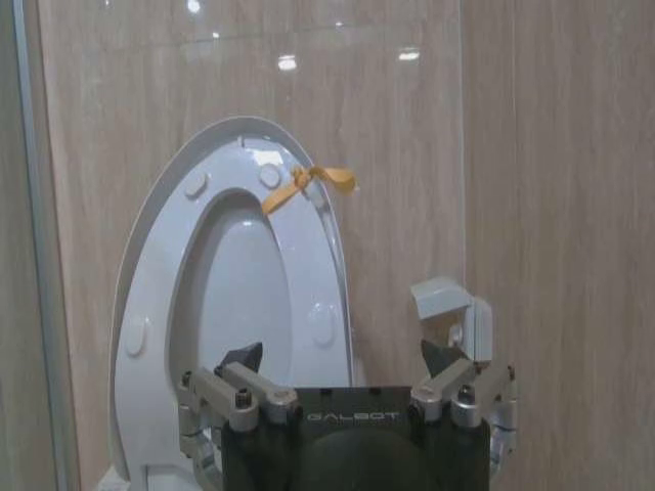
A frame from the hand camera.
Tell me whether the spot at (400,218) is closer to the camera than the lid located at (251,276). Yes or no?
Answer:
No.
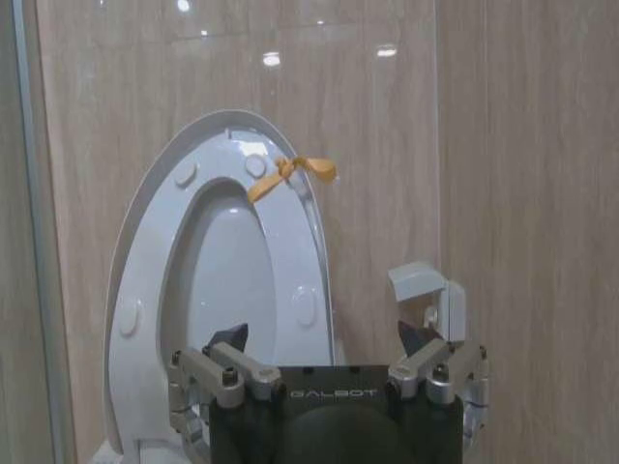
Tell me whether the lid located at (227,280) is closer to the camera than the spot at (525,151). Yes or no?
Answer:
No.
